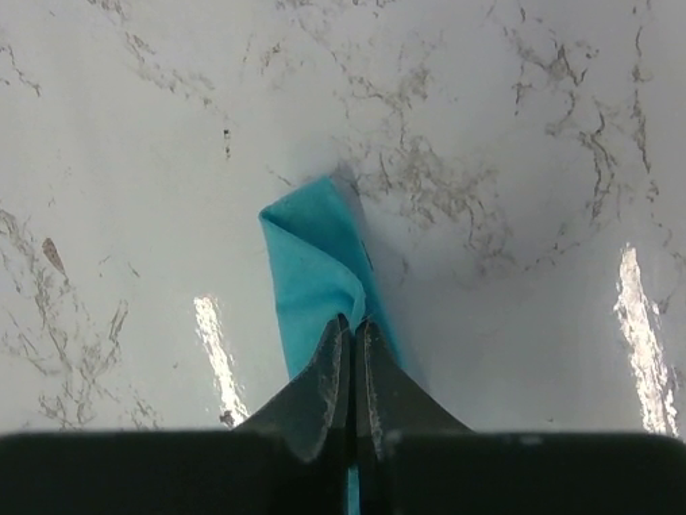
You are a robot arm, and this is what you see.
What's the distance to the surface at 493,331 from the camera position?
~14.7cm
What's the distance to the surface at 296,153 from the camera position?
~16.2cm
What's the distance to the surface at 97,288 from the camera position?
~20.3cm
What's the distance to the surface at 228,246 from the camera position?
~17.7cm
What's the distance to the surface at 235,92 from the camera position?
~16.7cm
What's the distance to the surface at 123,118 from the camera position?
~18.6cm
